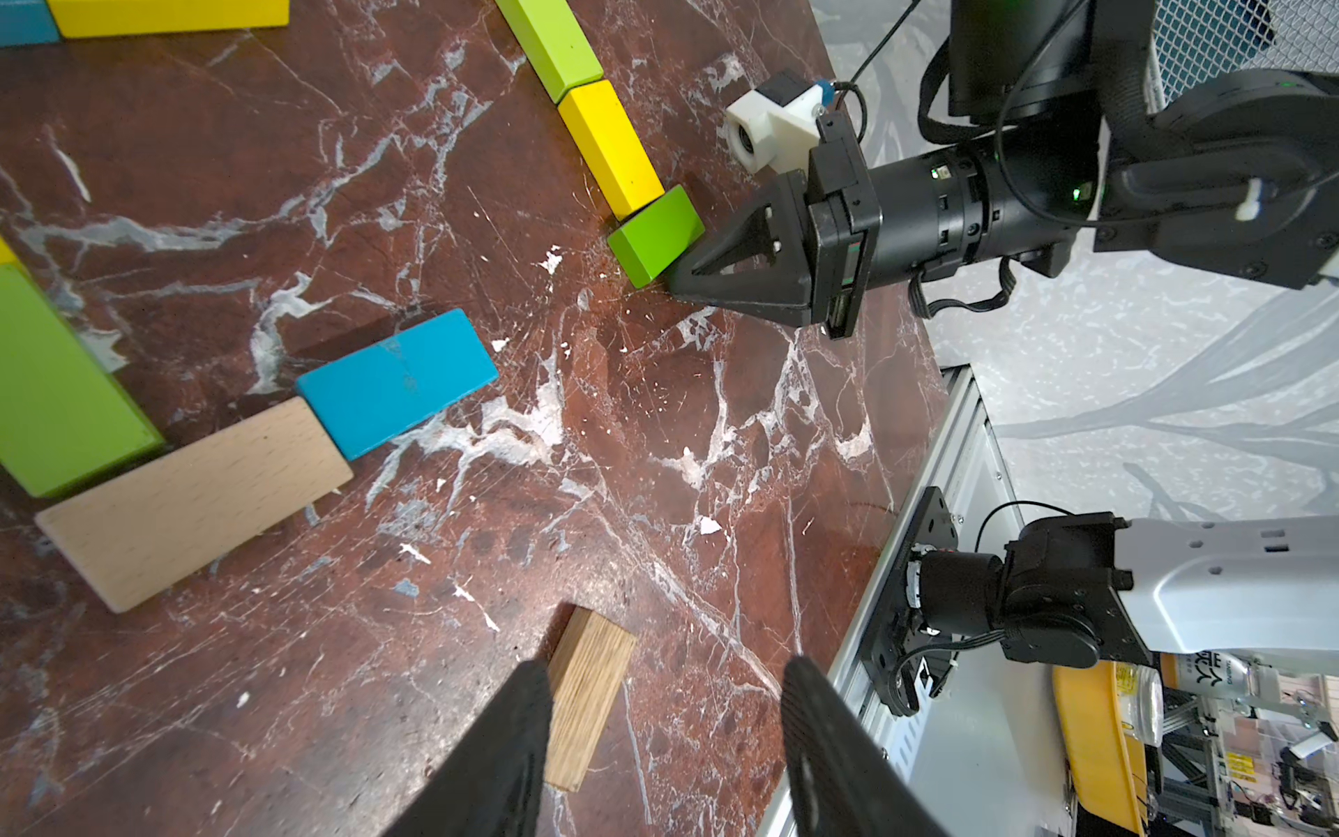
What's the actual width across the long yellow wooden block at pixel [613, 149]? Answer in inches.
Answer: About 1.3 inches.
Please give distance of the pale plain wooden brick at pixel [193, 501] from the short green wooden block at pixel [657, 234]. Answer in inches.
Answer: About 8.4 inches.
